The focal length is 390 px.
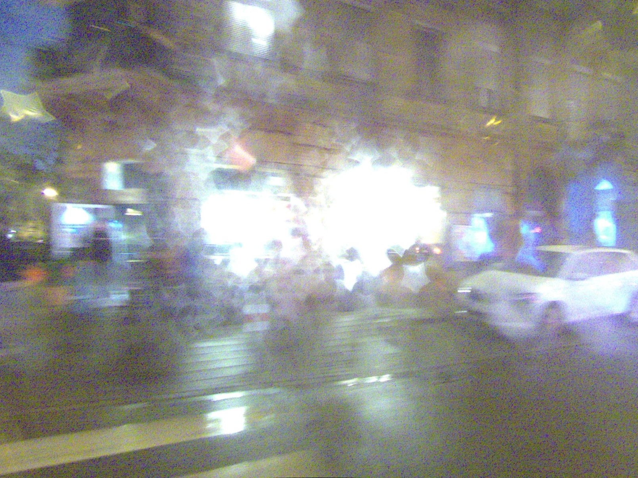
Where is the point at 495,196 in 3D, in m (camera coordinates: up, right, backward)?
(1.32, 5.65, -12.51)

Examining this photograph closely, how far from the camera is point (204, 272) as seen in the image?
6.89m

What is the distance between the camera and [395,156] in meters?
10.9

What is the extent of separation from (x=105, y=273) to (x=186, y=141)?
3.08 metres

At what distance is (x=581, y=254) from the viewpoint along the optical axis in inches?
280

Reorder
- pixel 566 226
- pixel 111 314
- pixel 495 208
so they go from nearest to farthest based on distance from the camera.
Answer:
1. pixel 111 314
2. pixel 495 208
3. pixel 566 226

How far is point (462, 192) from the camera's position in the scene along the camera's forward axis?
11.8 m

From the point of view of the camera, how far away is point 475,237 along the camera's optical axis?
11.6 metres

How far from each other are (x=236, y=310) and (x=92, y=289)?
342cm

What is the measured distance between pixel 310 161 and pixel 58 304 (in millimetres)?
6229

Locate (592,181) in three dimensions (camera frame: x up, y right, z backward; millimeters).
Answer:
(1991, 9883, -14158)

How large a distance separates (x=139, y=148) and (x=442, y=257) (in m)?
8.47

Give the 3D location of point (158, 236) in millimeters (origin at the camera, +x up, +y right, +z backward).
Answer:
(58, -3375, -8286)

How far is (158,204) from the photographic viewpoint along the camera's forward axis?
836 cm

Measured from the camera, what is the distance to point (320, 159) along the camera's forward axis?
9819 millimetres

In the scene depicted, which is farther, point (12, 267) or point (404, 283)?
point (404, 283)

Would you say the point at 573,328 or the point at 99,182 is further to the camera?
the point at 99,182

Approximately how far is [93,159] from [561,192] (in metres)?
14.4

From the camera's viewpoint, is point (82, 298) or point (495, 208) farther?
point (495, 208)

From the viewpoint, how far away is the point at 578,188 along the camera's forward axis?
14.4 metres

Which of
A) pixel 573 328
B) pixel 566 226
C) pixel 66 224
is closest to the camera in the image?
pixel 573 328

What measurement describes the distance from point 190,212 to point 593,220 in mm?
15827

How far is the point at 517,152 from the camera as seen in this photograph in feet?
41.7
